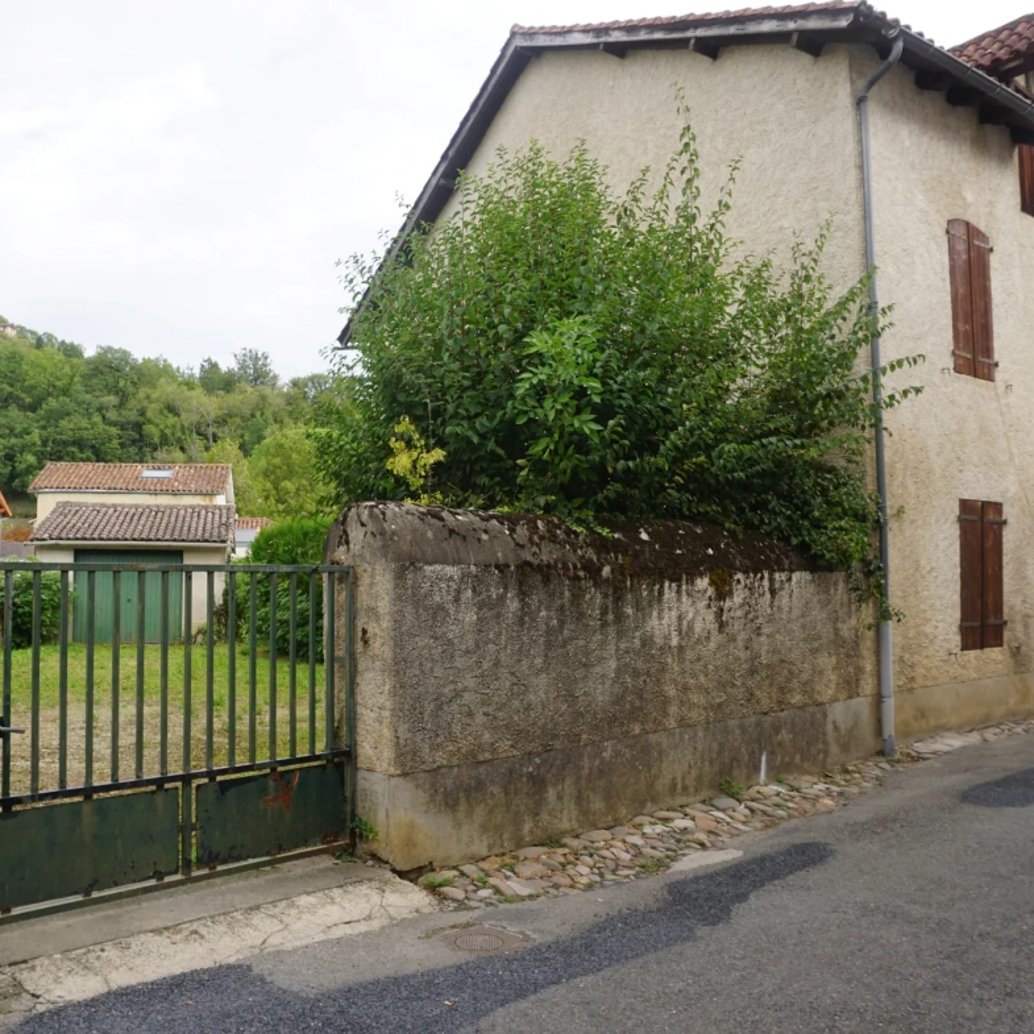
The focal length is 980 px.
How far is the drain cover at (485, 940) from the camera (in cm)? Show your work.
Edge pixels: (442, 939), (528, 939)
Physical size ≈ 39.5 cm
Size in the image = 528 - 442 = 86 px
Depth = focal length × physical size / size in the image = 980 × 39.5 / 86 = 450.1 cm
